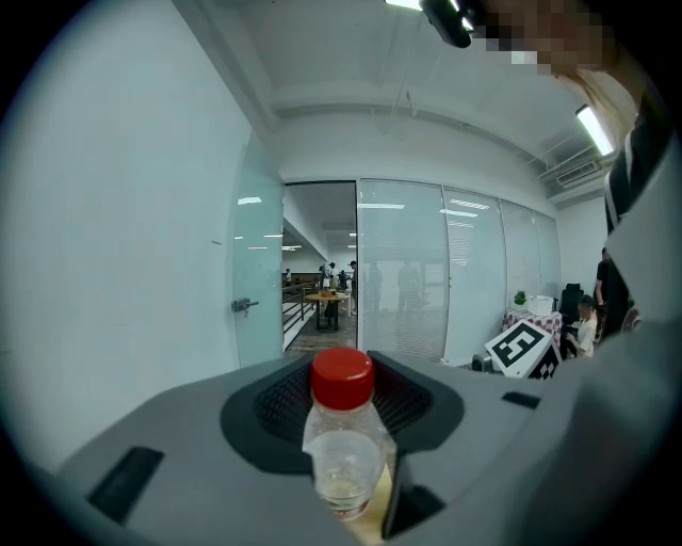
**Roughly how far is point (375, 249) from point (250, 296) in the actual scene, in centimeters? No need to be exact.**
Straight line: 133 cm.

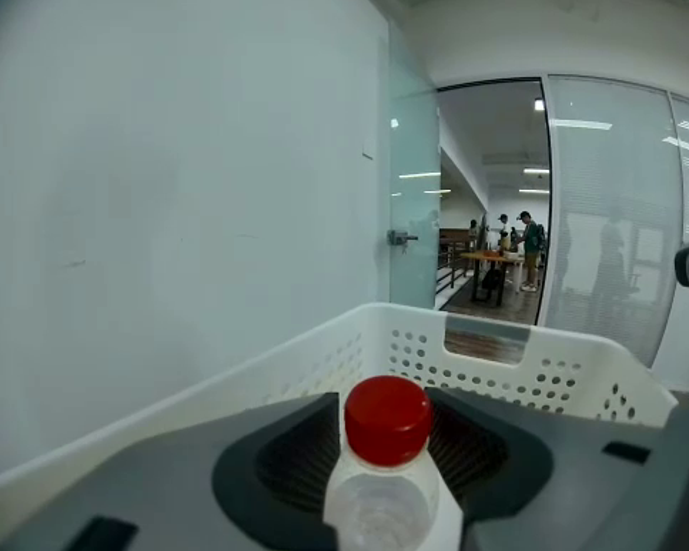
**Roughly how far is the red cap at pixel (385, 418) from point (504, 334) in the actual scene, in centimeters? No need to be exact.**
Straight line: 16 cm.

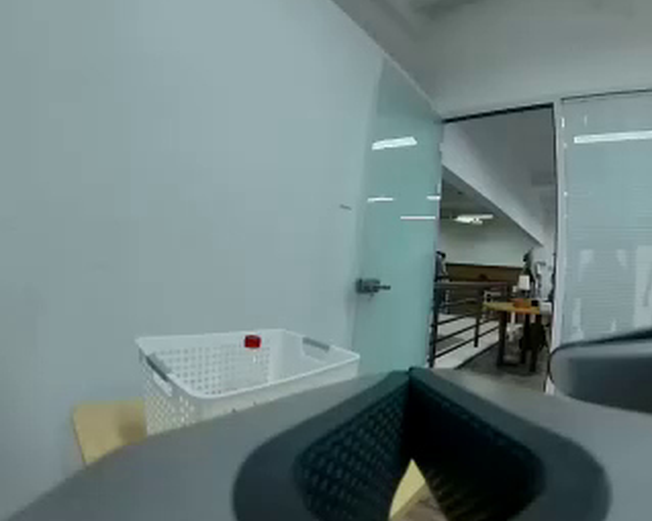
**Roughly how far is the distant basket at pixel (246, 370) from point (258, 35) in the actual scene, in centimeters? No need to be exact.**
Straight line: 125 cm.

